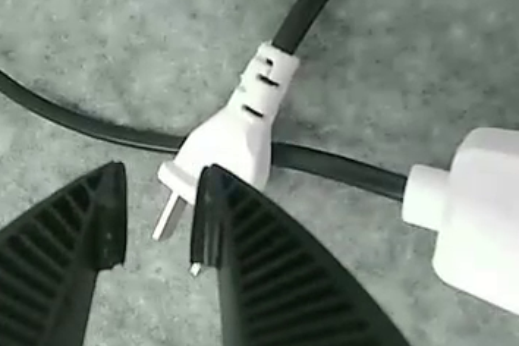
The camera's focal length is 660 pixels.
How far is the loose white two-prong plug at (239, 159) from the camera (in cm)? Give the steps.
Physical size ≈ 1.9 cm
Edges: (199, 126), (266, 181)
Size in pixels = √((266 - 199)² + (181 - 126)²) = 87 px
Depth = focal length · physical size / size in pixels = 660 · 1.9 / 87 = 14.4 cm
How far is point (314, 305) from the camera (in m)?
0.094
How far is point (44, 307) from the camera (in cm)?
9.4
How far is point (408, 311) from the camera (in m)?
0.144
